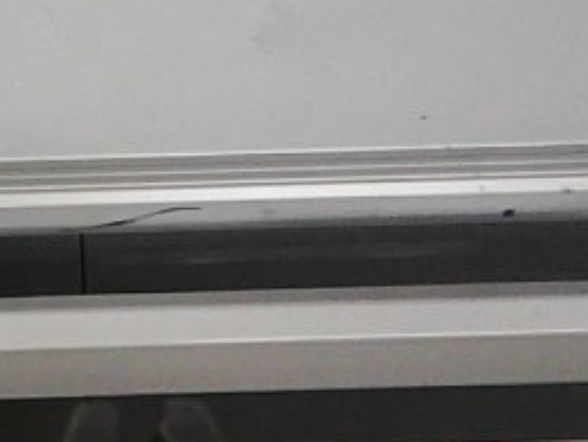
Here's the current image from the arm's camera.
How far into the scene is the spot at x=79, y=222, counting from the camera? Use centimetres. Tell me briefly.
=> The spot at x=79, y=222 sits 25.3 cm from the camera.
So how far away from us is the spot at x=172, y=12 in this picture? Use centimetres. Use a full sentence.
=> Judging by eye, the spot at x=172, y=12 is 22.7 cm from the camera.
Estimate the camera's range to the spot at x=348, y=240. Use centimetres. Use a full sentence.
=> The spot at x=348, y=240 lies at roughly 27.4 cm from the camera.
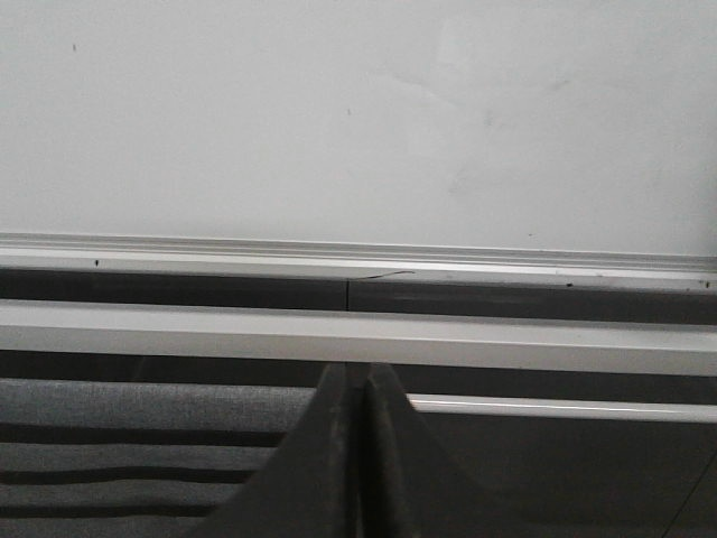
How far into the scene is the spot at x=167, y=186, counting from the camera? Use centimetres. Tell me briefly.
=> The spot at x=167, y=186 sits 23.7 cm from the camera.
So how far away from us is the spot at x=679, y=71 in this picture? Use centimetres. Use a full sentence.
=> Judging by eye, the spot at x=679, y=71 is 20.3 cm from the camera.
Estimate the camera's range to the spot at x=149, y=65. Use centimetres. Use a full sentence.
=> The spot at x=149, y=65 lies at roughly 20.6 cm from the camera.
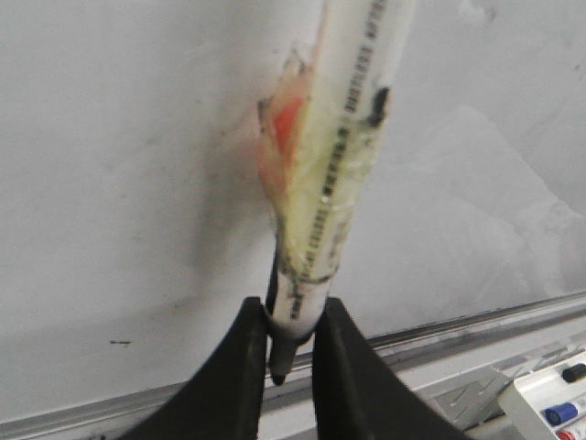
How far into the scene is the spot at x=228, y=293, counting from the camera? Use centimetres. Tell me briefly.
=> The spot at x=228, y=293 sits 12.8 cm from the camera.
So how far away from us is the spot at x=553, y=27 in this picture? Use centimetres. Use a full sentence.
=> Judging by eye, the spot at x=553, y=27 is 11.9 cm from the camera.
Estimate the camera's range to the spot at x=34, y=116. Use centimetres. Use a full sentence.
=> The spot at x=34, y=116 lies at roughly 7.4 cm from the camera.
